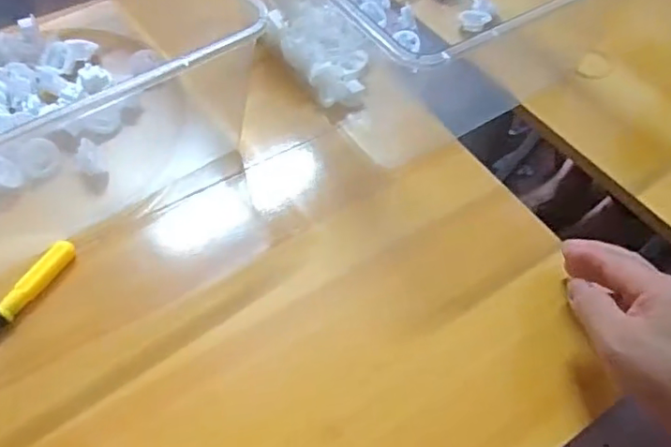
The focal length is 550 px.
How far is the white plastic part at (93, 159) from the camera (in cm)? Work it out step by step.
Opposite edges: (89, 139), (89, 175)
Actual size ≈ 3.0 cm
Apparent size = 175 - 139 = 36 px
Depth = focal length × actual size / apparent size = 550 × 3.0 / 36 = 45.8 cm
